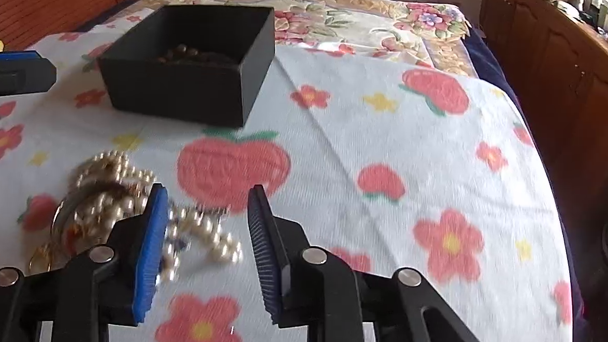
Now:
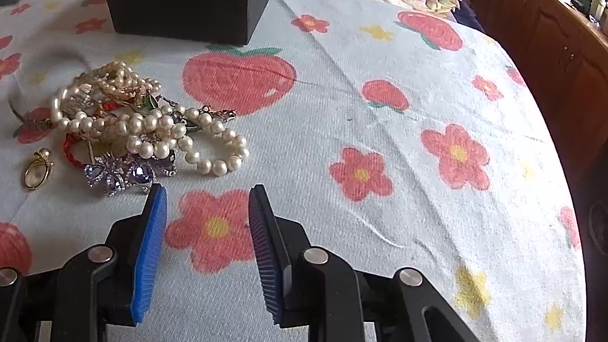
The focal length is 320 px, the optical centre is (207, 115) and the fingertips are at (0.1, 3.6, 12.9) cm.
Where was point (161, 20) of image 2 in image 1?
[157, 103]
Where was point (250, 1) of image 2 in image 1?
[244, 89]
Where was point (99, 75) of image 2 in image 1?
[97, 167]
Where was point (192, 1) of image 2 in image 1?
[186, 88]
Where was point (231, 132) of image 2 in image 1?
[222, 231]
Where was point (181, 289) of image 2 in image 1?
out of view
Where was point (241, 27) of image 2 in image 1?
[236, 112]
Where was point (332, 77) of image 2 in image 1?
[328, 165]
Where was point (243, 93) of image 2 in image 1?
[236, 187]
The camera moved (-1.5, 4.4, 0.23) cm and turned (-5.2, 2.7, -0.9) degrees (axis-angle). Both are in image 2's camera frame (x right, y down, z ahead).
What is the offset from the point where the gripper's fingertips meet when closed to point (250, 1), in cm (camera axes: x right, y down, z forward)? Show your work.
Same point in image 1: (244, 89)
Lens distortion: too large to triangulate
Depth by eye ~ 23.1 cm
Right of the camera ~ 3.3 cm
Down from the camera ~ -8.6 cm
From the fingertips = (right, down, depth) - fingertips = (3.3, -8.6, 23.1) - (0.1, 3.6, 12.9) = (3.2, -12.2, 10.2) cm
Between the fingers? no
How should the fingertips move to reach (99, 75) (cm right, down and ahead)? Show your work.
Same point in image 1: (97, 167)
Lens distortion: too large to triangulate
Depth by eye ~ 21.9 cm
Right of the camera ~ -7.8 cm
Down from the camera ~ -2.9 cm
From the fingertips = (right, down, depth) - fingertips = (-7.8, -2.9, 21.9) - (0.1, 3.6, 12.9) = (-7.9, -6.5, 9.0) cm
Between the fingers? no
